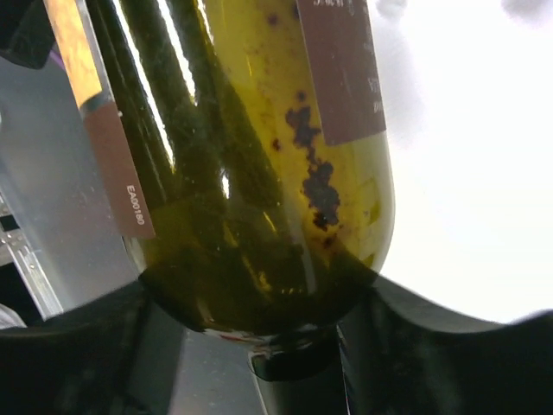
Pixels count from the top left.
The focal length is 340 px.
what depth is the surface at (27, 262) at Answer: 25.6 inches
Work out how far the surface at (319, 262) is from the surface at (141, 343). Answer: 1.9 inches
camera to the surface at (141, 343) distance pls Answer: 3.3 inches
The surface at (99, 271) vs the surface at (165, 17): how much deeper into the scene is the first? Answer: 19.2 inches
Could you tell me how far apart the surface at (27, 262) and the surface at (102, 55) really are? Answer: 29.2 inches
